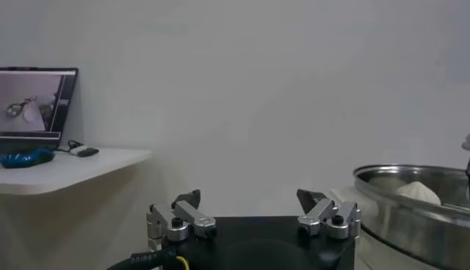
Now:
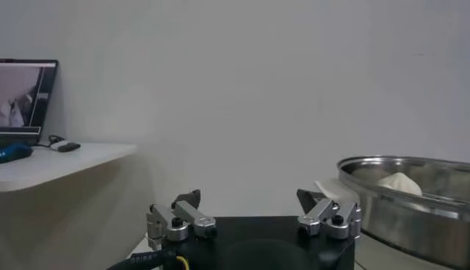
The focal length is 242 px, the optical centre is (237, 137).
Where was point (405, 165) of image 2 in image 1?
[423, 174]
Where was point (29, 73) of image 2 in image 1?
[51, 80]
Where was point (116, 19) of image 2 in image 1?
[134, 28]
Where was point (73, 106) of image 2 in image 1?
[91, 112]
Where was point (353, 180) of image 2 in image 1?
[370, 189]
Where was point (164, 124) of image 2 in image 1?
[178, 130]
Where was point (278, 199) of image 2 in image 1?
[291, 206]
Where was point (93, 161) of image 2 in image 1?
[111, 165]
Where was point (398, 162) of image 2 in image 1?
[415, 171]
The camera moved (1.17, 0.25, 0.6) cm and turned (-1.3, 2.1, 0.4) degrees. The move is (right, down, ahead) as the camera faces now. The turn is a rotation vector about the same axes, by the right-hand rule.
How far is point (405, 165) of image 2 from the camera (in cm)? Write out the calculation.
Same point in image 1: (423, 174)
Lens distortion: small
Without the rotation = (423, 174) rotated by (1.3, -2.1, -0.4) degrees = (409, 166)
Parallax in x = 409 - 405 = 4 px, too small to triangulate
Depth ≈ 48.8 cm
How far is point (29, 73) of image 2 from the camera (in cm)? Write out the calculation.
Same point in image 1: (51, 80)
Lens distortion: small
Without the rotation = (51, 80) rotated by (1.3, -2.1, -0.4) degrees = (35, 74)
Parallax in x = 35 - 29 = 6 px, too small to triangulate
Depth ≈ 66.4 cm
